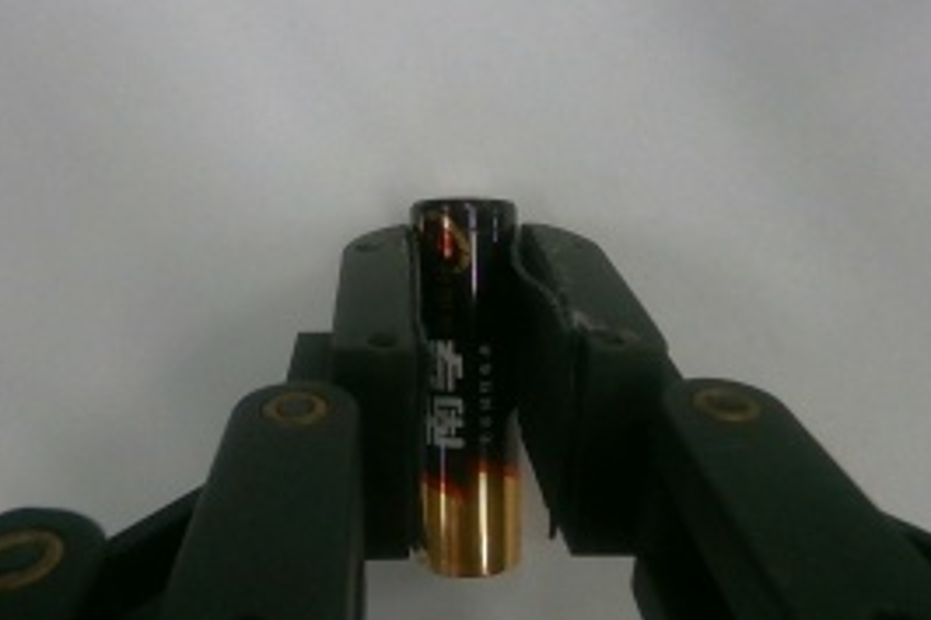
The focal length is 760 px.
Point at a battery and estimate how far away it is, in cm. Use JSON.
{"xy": [463, 229], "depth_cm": 9.2}
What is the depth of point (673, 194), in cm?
10.8
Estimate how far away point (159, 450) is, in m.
0.113
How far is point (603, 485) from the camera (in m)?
0.077
